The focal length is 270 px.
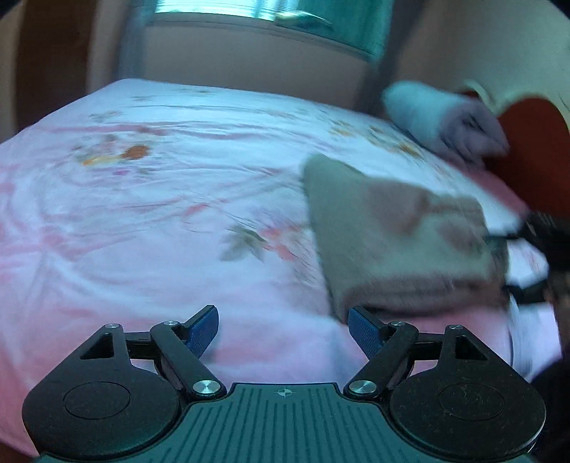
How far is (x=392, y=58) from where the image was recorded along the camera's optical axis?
1410 mm

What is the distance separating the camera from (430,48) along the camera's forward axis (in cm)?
139.3

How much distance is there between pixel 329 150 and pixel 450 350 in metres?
0.493

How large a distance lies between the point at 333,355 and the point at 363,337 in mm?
44

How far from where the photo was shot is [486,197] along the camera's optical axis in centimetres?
68.7

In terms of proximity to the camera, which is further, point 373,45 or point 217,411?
point 373,45

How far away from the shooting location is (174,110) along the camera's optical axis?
0.566 m

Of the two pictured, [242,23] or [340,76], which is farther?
[340,76]

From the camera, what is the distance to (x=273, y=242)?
0.767ft

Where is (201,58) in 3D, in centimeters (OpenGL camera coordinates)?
(-51.8, 115.9, -127.0)

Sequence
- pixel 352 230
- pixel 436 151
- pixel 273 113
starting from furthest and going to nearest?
1. pixel 436 151
2. pixel 273 113
3. pixel 352 230

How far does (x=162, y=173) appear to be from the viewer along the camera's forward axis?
30.0cm

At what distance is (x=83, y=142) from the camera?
1.103ft

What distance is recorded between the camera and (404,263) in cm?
18.7

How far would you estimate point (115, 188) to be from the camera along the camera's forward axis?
25.1 centimetres

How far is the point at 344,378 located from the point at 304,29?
1986 millimetres

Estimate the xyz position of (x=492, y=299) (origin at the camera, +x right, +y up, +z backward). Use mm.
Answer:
(233, -59, -230)

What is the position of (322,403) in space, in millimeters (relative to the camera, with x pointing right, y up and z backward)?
(9, -38, -57)

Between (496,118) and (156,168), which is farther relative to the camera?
(496,118)

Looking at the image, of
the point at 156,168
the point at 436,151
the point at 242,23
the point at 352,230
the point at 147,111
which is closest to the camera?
the point at 352,230

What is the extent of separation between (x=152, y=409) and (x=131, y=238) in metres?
0.184

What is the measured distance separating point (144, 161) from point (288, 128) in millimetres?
359

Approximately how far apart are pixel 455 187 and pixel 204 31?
1.596 metres
